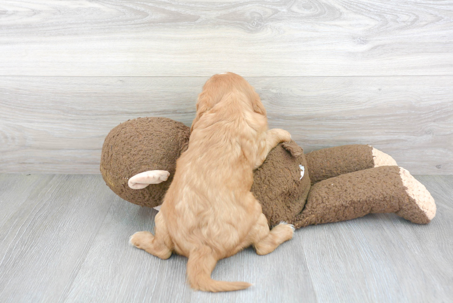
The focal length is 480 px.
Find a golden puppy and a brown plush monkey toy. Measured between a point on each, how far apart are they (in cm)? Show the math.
Golden puppy: at (217, 185), depth ≈ 70.0 cm
Brown plush monkey toy: at (273, 180), depth ≈ 79.4 cm
Difference in the image plane ≈ 9.2 cm
Depth difference = 79.4 − 70.0 = 9.4 cm
Total distance = √(difference in the image plane² + depth difference²) = √(9.2² + 9.4²) = 13.2 cm
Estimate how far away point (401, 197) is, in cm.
78.7
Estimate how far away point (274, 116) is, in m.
0.934
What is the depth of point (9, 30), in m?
0.900
